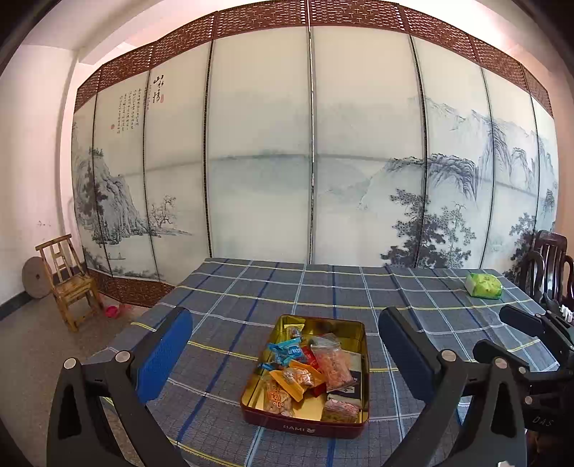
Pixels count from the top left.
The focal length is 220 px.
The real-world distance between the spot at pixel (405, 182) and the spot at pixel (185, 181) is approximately 1.030 m.
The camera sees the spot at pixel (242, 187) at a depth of 0.959 m.
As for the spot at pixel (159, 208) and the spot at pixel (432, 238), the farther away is the spot at pixel (159, 208).
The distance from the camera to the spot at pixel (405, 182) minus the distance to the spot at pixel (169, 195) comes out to -0.243 m.
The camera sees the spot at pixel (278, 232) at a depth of 0.983 m.
